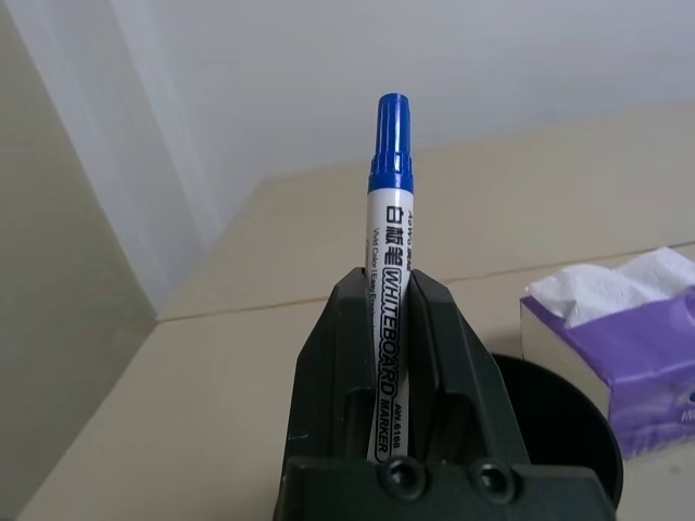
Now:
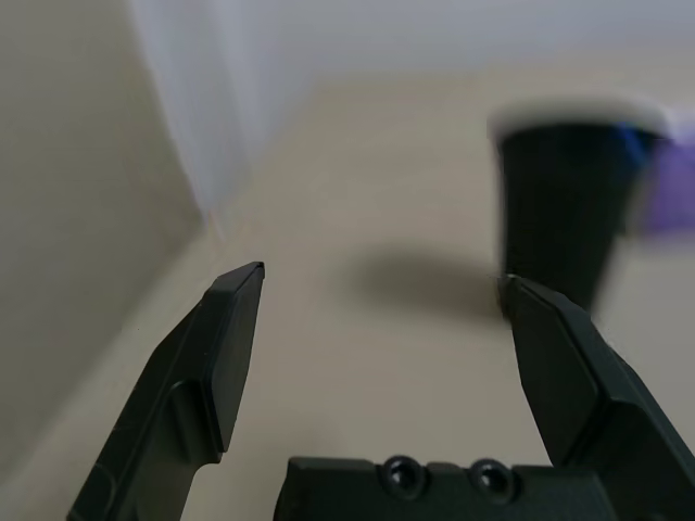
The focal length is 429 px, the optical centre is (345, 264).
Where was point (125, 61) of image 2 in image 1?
[57, 169]
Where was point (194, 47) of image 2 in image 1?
[137, 145]
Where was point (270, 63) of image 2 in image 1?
[219, 155]
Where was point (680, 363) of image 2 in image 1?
out of view
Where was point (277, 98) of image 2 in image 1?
[230, 189]
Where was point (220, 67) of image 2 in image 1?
[168, 163]
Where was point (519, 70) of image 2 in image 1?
[479, 148]
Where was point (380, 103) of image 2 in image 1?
[331, 197]
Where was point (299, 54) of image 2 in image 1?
[248, 145]
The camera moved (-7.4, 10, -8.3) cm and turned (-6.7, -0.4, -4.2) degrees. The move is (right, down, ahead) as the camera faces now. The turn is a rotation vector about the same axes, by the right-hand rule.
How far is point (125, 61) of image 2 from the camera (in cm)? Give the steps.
Same point in image 1: (57, 169)
Lens distortion: small
Corrected for the turn = (57, 169) rotated by (6.7, 0.4, 4.2) degrees = (61, 94)
Disparity in x = 61 - 125 = -64 px
Pixels from centre = 61 - 345 = -284 px
Depth = (focal length * move right - pixels from centre * move ahead) / disparity = (429 * (-7.4) - (-284) * (-8.3)) / (-64) = (-3174.6 - 2357.2) / (-64) = -5531.8 / (-64) = 86.4 cm
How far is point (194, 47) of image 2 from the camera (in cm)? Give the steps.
Same point in image 1: (137, 145)
Lens distortion: small
Corrected for the turn = (137, 145) rotated by (6.7, 0.4, 4.2) degrees = (143, 74)
Disparity in x = 143 - 194 = -51 px
Pixels from centre = 143 - 345 = -202 px
Depth = (focal length * move right - pixels from centre * move ahead) / disparity = (429 * (-7.4) - (-202) * (-8.3)) / (-51) = (-3174.6 - 1676.6) / (-51) = -4851.2 / (-51) = 95.1 cm
